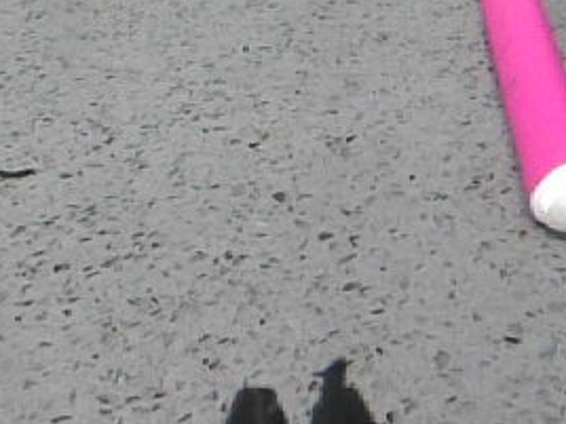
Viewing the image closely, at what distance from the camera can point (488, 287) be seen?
199 mm

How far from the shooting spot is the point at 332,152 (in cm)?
24.1

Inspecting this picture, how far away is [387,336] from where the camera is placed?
193 millimetres

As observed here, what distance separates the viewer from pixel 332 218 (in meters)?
0.222

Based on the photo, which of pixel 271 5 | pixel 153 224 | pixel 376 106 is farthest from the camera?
pixel 271 5

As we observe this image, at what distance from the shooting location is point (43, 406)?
0.191 meters

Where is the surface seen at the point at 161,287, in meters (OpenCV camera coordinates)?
(-0.025, 0.015, 0.212)

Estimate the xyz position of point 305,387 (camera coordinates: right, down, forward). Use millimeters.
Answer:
(4, 31, 185)

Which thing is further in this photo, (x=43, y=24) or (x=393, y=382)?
(x=43, y=24)

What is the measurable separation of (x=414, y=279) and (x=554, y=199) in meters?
0.031

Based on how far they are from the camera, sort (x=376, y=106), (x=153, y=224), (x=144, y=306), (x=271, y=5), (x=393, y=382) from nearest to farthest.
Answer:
(x=393, y=382)
(x=144, y=306)
(x=153, y=224)
(x=376, y=106)
(x=271, y=5)

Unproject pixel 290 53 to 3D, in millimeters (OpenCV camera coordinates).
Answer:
(2, -43, 282)

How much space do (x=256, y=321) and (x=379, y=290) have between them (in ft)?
0.080

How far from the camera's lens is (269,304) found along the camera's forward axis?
20.3 centimetres

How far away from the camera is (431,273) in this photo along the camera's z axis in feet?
0.670

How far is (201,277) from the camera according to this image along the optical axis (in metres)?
0.212

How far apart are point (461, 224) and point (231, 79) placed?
8.8 centimetres

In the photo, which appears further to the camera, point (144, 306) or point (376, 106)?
point (376, 106)

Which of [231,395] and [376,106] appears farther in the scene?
[376,106]

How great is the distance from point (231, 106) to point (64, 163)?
0.144 feet

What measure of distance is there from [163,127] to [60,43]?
0.212 ft

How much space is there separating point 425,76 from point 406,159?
36 mm

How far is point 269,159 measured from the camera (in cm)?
24.3
